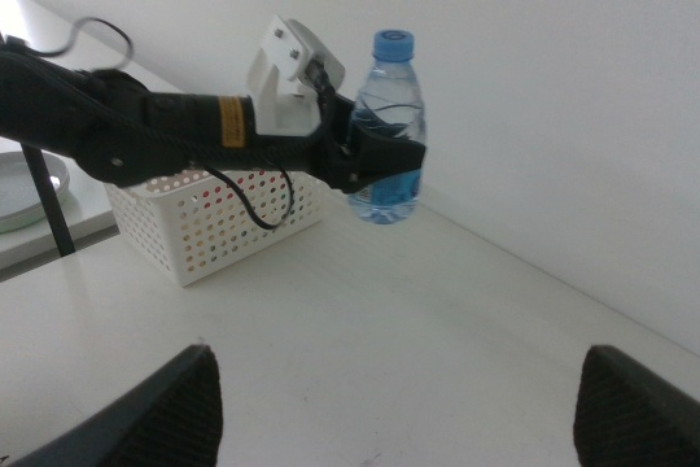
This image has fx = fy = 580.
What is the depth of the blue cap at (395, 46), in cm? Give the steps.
True span ≈ 2.9 cm
Endpoints: (373, 46), (412, 46)
Apparent span = 412 − 373 = 39 px
Distance = focal length × true span / apparent span = 580 × 2.9 / 39 = 43.1 cm
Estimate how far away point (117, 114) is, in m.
0.37
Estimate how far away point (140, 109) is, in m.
0.39
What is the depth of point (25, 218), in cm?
78.0
